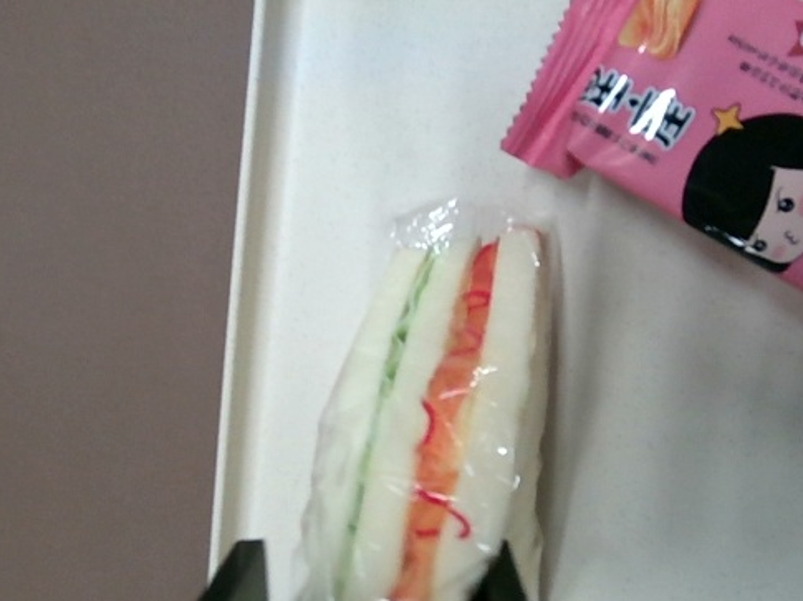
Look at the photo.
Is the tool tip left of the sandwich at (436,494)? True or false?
true

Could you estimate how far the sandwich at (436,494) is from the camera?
Measured from the camera, the sandwich at (436,494) is 0.135m away.

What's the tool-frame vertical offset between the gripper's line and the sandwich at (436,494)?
According to the wrist camera, the sandwich at (436,494) sits relative to the claw's center line at 0.024m up.

